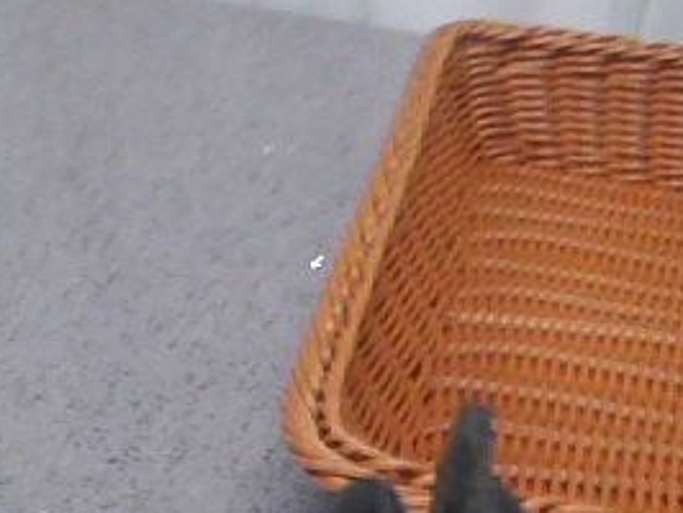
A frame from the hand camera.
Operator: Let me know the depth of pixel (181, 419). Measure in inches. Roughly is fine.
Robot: 17 in
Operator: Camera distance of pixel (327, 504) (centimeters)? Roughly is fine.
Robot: 39 cm
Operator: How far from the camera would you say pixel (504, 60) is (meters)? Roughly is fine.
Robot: 0.58 m
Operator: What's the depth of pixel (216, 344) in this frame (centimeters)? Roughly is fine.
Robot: 46 cm
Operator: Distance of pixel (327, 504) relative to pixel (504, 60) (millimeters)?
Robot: 263 mm
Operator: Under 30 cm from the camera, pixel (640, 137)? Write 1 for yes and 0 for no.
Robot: 0
